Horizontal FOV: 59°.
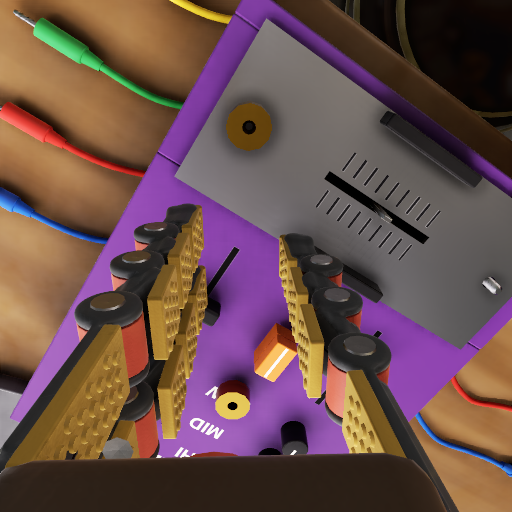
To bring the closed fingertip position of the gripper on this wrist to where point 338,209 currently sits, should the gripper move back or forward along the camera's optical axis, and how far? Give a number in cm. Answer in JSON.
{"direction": "forward", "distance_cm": 4.5}

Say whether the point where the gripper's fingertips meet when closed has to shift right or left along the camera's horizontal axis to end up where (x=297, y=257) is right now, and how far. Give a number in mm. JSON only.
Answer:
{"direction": "right", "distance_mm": 20}

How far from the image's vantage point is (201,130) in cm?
19.8

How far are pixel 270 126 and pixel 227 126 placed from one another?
1.8cm

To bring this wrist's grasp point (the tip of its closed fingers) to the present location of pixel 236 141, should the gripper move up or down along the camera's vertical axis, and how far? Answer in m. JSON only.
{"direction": "up", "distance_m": 0.055}

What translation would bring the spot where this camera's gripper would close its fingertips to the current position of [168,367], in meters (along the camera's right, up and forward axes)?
(-0.019, -0.023, -0.044)

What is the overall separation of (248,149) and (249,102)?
1.9 cm

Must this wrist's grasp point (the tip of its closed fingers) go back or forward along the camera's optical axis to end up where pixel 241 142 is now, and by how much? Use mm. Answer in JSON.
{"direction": "forward", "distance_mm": 19}

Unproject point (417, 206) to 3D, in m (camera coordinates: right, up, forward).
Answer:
(0.076, 0.023, 0.214)

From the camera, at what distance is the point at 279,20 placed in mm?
184

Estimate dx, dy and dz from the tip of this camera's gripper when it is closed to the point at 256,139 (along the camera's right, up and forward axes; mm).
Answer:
(6, 56, 19)

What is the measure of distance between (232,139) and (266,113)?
0.057 feet

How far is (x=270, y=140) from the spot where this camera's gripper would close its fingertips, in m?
0.068

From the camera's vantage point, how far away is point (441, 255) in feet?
0.734

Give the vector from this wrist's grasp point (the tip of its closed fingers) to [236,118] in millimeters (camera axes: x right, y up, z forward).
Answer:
(-3, 63, 15)

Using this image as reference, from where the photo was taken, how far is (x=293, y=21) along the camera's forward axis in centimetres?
18.4

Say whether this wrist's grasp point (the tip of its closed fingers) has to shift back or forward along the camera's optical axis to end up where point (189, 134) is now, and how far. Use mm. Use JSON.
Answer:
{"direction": "forward", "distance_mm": 33}

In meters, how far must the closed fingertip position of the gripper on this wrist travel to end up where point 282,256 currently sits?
0.017

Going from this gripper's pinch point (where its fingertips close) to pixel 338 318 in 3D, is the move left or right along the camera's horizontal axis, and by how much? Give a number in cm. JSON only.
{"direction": "right", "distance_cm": 2.8}

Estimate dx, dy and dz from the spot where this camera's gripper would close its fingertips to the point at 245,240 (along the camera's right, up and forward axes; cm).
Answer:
(0.0, 1.5, 5.3)
